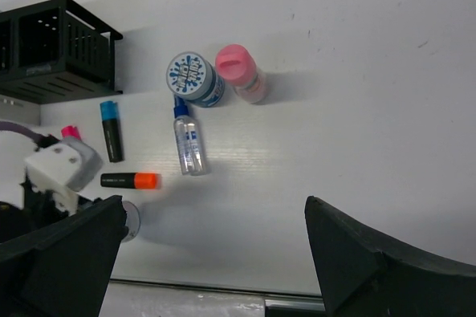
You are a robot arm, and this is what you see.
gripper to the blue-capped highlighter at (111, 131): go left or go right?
left
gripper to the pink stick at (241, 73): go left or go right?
right
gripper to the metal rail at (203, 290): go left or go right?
left
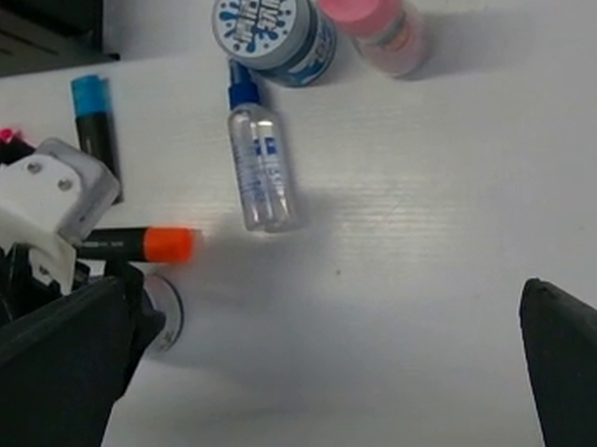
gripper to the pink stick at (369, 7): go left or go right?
right
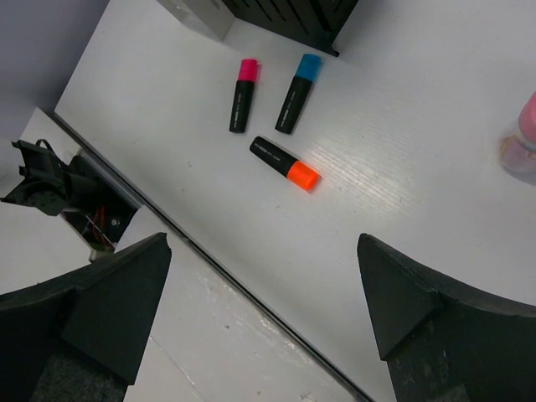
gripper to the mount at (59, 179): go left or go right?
left
